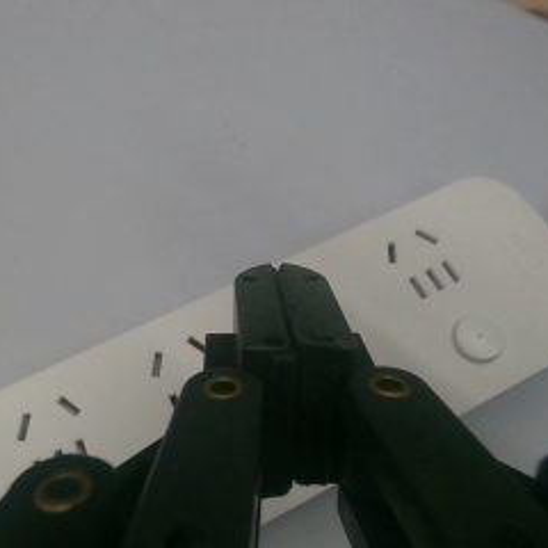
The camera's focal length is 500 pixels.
(1) How much is the width of the round button located at (x=476, y=339)?
Solution: 1.4 cm.
(2) Guess how far the round button located at (x=476, y=339) is from the lens.
Solution: 15.0 cm.
(3) Please give distance of the round button located at (x=476, y=339) from the power strip located at (x=494, y=275).
Solution: 2.5 cm.
